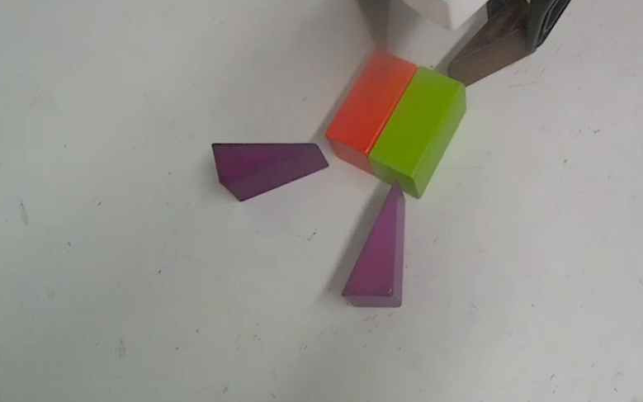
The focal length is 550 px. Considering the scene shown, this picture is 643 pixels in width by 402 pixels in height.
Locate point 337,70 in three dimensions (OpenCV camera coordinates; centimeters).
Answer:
(1.2, -8.0, 36.1)

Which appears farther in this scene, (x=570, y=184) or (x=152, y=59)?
(x=152, y=59)

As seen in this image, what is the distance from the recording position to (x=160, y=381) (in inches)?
12.80

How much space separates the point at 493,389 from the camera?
0.271 m

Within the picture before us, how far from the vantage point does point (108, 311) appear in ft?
1.146

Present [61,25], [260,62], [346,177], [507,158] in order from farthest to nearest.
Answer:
[61,25]
[260,62]
[346,177]
[507,158]

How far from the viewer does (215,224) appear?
34.8 cm

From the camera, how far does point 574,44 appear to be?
1.046 feet

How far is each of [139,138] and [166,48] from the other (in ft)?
0.217

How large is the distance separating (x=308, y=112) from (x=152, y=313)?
0.144 m

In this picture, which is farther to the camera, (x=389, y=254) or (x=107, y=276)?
(x=107, y=276)

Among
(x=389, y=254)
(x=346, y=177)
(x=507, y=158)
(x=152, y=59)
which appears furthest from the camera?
(x=152, y=59)

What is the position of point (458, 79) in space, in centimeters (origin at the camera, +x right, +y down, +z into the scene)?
(8.4, -6.9, 32.7)

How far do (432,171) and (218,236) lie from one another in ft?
0.433

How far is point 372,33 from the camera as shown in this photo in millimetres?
363

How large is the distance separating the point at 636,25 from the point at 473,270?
175 millimetres

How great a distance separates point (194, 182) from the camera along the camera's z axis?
14.30 inches

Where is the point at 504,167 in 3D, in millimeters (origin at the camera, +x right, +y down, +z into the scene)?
(106, -19, 307)

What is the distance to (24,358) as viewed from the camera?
0.354 m

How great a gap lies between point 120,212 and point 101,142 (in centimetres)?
5.4

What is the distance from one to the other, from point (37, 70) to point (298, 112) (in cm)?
20.5

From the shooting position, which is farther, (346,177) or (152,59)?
(152,59)

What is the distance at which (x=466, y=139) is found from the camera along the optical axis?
1.048 ft
